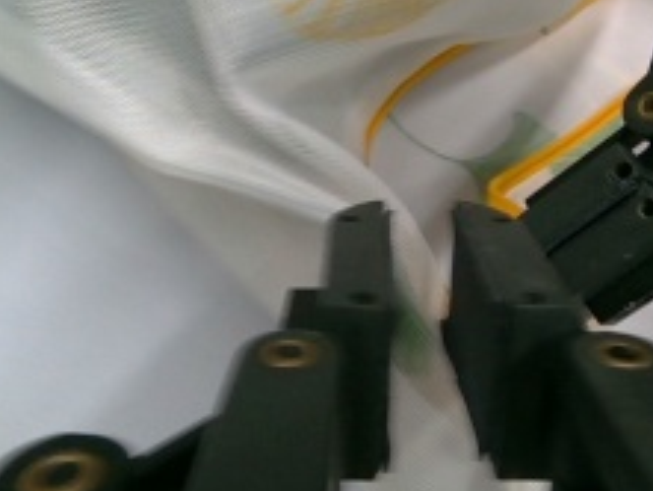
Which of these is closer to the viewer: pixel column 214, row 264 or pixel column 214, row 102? pixel column 214, row 102
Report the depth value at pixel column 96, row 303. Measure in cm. 16.7 cm
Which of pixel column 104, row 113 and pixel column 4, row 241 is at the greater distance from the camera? pixel column 4, row 241
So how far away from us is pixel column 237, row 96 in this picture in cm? 12.0 cm
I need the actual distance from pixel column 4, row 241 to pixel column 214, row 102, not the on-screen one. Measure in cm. 8.4 cm
